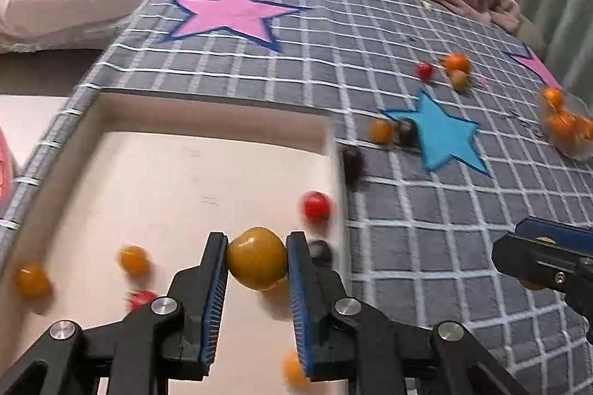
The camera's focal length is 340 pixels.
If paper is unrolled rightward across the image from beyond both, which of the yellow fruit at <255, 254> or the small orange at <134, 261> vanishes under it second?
the yellow fruit
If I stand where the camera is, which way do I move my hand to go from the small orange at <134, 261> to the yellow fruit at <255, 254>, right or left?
right
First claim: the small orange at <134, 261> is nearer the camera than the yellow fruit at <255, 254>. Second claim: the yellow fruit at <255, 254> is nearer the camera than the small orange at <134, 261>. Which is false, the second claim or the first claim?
the first claim
